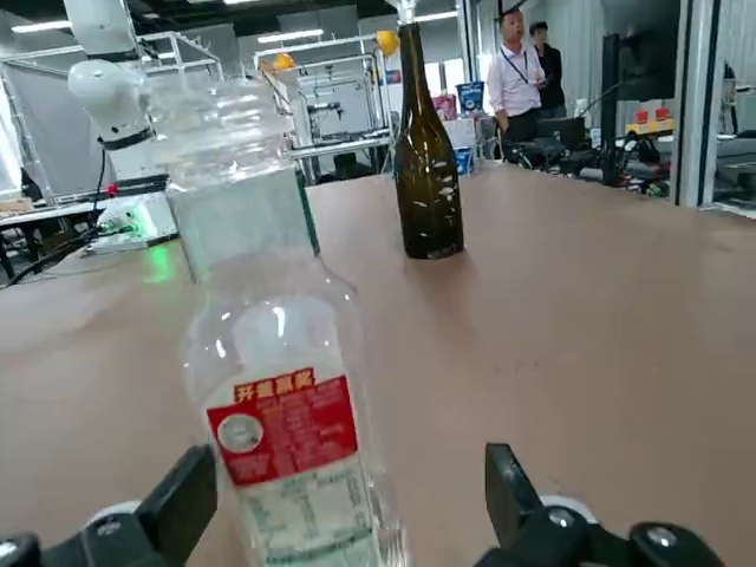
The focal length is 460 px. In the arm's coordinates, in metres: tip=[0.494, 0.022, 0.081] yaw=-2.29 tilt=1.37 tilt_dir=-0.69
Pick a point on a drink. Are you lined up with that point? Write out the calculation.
Drink: at (274, 365)
Going straight down, the gripper lands at: (354, 445)
Offset right in the image ≈ -0.016 m
Offset up in the image ≈ -0.012 m (as if seen from straight overhead; perspective puts the point's pixel above the landing spot)
Image right, in the arm's axes = (cos(yaw), sin(yaw)) = (cos(-2.29), sin(-2.29)) = (-0.659, -0.752)
Image up, in the arm's axes = (-sin(yaw), cos(yaw)) = (0.752, -0.659)
Move = offset right · image right + offset up · image up = -0.016 · (-0.659, -0.752) + (-0.012) · (0.752, -0.659) = (0.002, 0.020) m
Goal = tip + move = (0.494, 0.022) + (0.002, 0.020) = (0.496, 0.042) m
Length of the move = √(0.002² + 0.020²) = 0.02010 m
Lined up (within 0.02 m)? 0.02010 ≥ 0.02, so no
